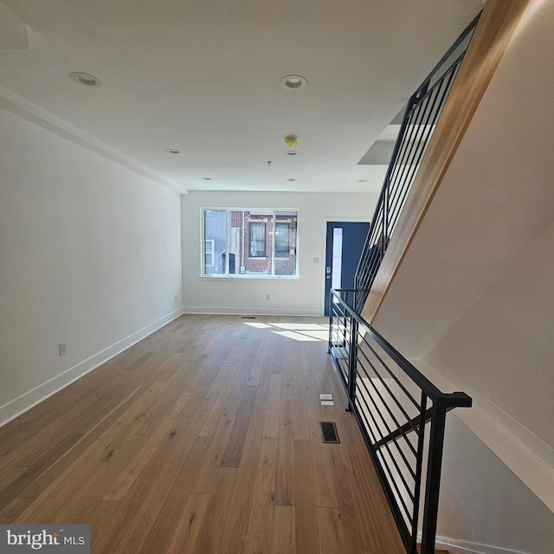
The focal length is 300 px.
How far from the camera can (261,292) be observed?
6418 millimetres

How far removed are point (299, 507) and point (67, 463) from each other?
152 cm

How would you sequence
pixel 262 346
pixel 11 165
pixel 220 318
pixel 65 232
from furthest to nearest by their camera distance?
pixel 220 318 → pixel 262 346 → pixel 65 232 → pixel 11 165

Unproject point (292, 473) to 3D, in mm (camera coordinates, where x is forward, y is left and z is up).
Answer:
(1890, -95, -1226)

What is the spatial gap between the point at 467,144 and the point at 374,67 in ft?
2.84

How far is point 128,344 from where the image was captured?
426 centimetres

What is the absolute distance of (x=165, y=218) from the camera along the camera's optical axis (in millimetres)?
5496

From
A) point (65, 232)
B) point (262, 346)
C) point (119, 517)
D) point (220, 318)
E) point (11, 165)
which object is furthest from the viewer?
point (220, 318)

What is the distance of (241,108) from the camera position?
2.43 metres

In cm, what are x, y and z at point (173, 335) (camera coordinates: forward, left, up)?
(486, 166, -94)

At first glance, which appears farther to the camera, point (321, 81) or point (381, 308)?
point (381, 308)

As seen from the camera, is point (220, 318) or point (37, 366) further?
point (220, 318)

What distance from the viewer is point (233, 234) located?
6.52 m

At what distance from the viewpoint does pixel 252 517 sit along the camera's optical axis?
5.19ft

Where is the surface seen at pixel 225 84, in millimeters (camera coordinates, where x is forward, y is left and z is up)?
(2080, 355, 1326)

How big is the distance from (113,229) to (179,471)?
3067 mm

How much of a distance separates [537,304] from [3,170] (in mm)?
4109

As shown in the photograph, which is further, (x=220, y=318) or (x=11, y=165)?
(x=220, y=318)

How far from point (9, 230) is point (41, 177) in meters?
0.59

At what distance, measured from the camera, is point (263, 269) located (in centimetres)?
655

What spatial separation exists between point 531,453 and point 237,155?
3897 mm

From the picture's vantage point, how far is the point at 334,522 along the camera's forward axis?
1.56 meters

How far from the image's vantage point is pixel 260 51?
5.71 feet
